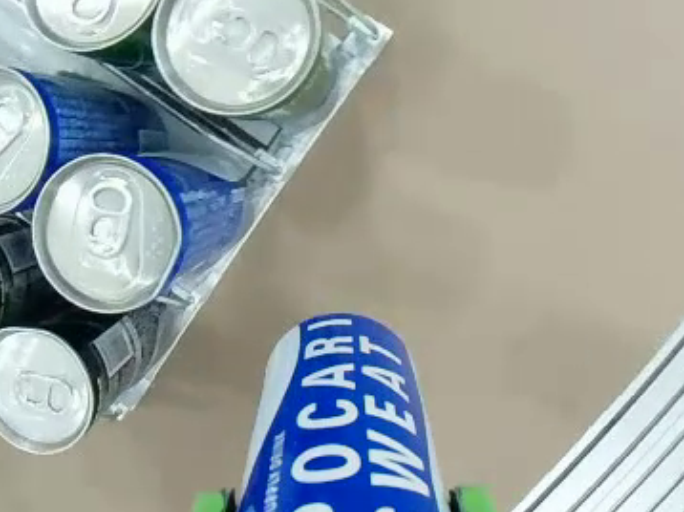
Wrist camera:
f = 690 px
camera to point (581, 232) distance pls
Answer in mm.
350 mm.
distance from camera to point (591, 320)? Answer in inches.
14.1 in.
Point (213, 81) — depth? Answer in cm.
20.6 cm.
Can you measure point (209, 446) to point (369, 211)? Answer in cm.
16.1 cm.
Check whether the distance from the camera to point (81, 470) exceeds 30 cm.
Yes.
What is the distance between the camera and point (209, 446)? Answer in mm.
376 mm.
